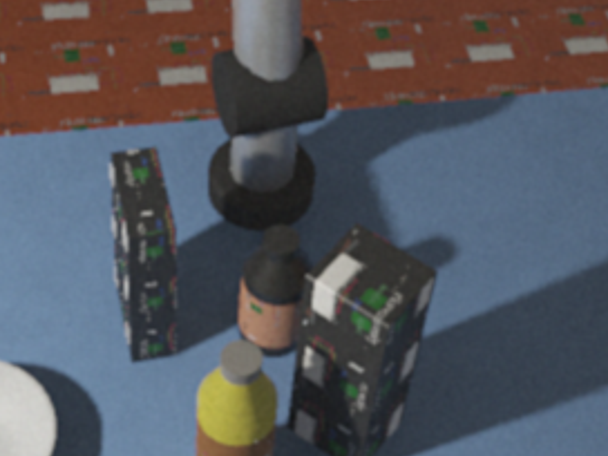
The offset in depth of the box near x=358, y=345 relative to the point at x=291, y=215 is -26.6 centimetres.
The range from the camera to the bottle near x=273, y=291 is 112.9 centimetres.
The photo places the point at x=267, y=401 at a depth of 101.2 centimetres.
